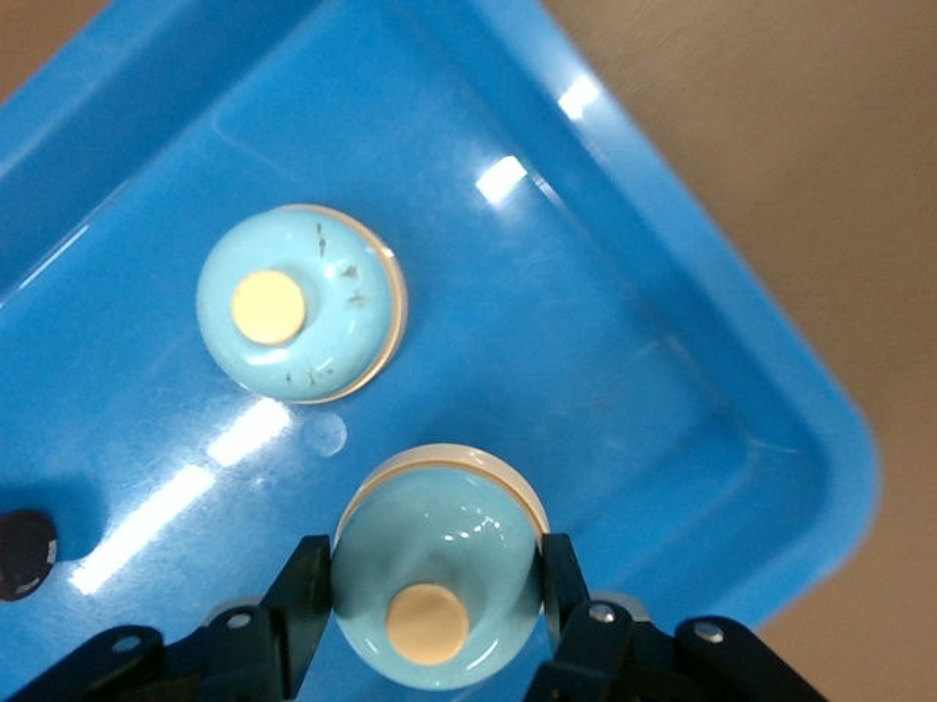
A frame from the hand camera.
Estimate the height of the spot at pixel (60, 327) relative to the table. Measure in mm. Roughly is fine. Its height is 0 mm.
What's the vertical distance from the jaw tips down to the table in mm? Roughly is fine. The drop is 41 mm.
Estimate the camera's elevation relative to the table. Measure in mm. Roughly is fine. It's 199 mm up.
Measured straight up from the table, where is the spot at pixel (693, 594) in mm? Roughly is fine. Its height is 21 mm.
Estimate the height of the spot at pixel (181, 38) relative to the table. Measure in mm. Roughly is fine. It's 27 mm up.
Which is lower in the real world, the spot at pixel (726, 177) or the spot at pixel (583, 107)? The spot at pixel (726, 177) is lower.
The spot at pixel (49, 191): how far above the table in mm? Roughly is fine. It's 21 mm up.
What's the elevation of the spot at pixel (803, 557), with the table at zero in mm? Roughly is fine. Its height is 31 mm.
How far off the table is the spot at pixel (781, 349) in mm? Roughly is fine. Its height is 32 mm.
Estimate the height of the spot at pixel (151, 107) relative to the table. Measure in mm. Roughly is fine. It's 18 mm up.
